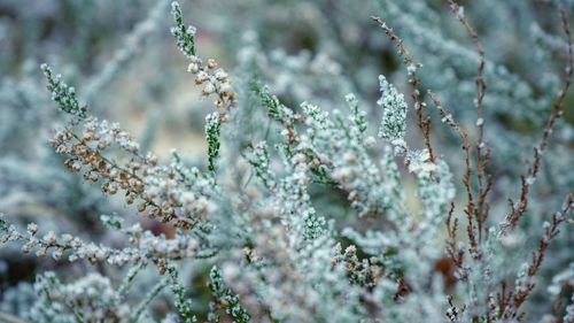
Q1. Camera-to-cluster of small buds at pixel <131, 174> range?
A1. 11.7 inches

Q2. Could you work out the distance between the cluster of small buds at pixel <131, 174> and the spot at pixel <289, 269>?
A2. 2.4 inches

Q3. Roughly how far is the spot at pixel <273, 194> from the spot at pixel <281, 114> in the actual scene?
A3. 1.1 inches

